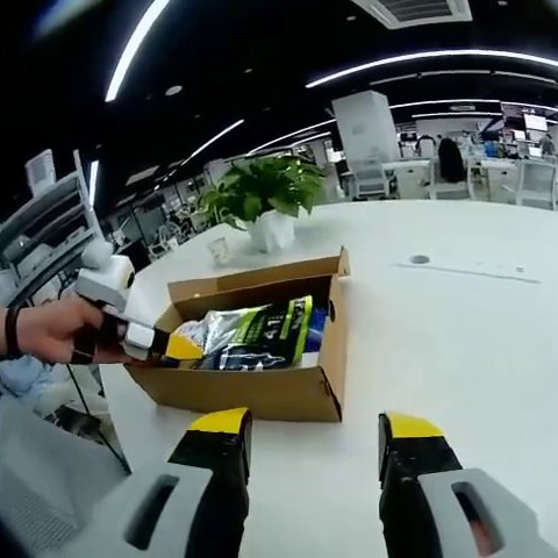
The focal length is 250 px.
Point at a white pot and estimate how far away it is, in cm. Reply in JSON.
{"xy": [272, 233], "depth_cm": 71.3}
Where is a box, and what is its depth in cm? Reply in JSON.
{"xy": [291, 394], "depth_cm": 20.6}
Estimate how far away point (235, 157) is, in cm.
538.1
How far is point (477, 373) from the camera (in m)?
0.219
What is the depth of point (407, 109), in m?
4.535
